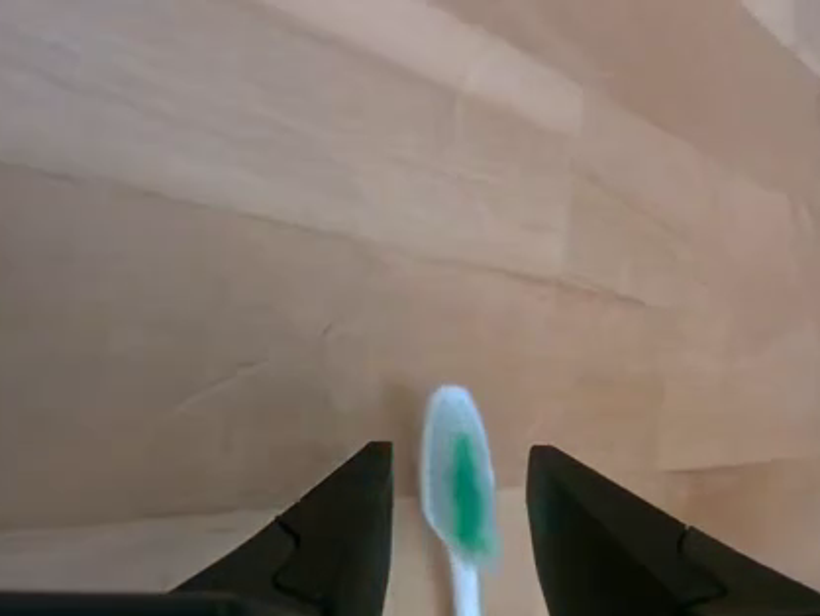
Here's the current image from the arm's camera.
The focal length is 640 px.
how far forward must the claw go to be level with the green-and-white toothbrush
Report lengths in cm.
around 1.5 centimeters
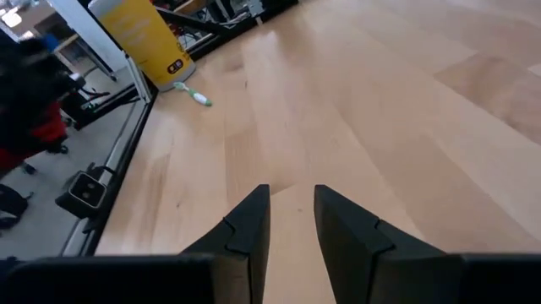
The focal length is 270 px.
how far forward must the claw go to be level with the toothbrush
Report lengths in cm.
around 39.1 centimeters
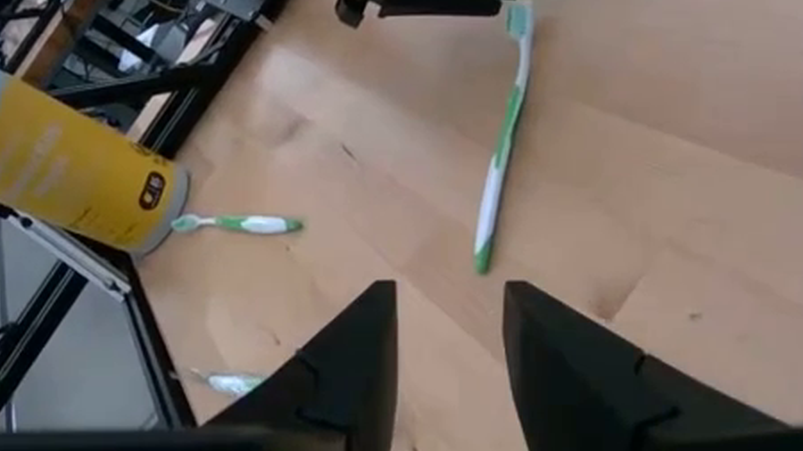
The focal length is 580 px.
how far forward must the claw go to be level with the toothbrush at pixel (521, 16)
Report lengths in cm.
around 30.9 centimeters
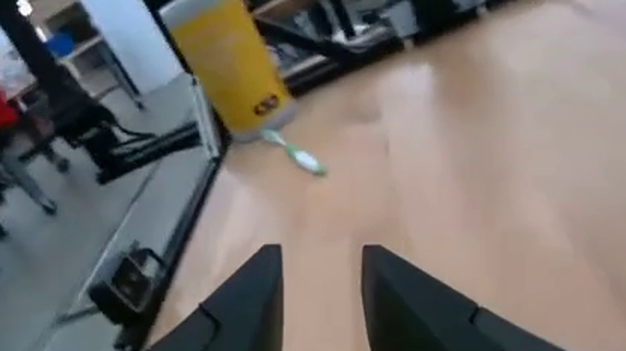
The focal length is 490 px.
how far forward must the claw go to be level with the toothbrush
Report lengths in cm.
around 43.4 centimeters
